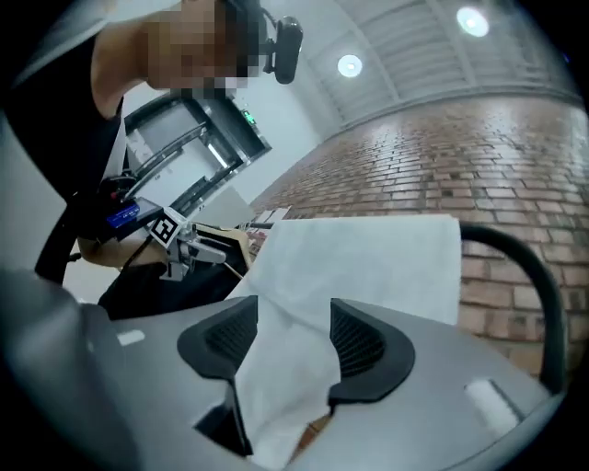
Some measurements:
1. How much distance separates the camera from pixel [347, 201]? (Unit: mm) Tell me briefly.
Relative to the camera, pixel [347, 201] sits at a depth of 667 millimeters.
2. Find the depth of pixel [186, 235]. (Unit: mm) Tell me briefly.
The camera sees pixel [186, 235] at a depth of 258 millimeters.
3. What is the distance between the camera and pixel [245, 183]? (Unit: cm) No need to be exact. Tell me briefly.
Pixel [245, 183] lies at roughly 239 centimeters from the camera.
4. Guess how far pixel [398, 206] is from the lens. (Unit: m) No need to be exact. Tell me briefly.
Pixel [398, 206] is at a depth of 0.44 meters.
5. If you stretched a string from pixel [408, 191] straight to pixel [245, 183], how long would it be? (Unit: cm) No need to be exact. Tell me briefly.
The distance from pixel [408, 191] to pixel [245, 183] is 248 centimeters.
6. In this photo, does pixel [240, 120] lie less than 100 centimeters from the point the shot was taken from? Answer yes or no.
no
